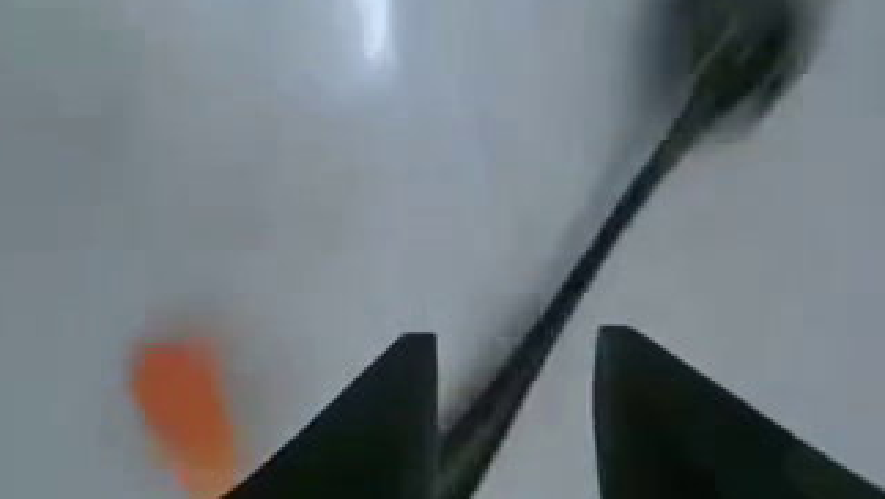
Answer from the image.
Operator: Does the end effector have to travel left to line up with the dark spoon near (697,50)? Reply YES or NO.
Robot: NO
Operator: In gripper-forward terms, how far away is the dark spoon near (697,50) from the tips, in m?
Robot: 0.13 metres
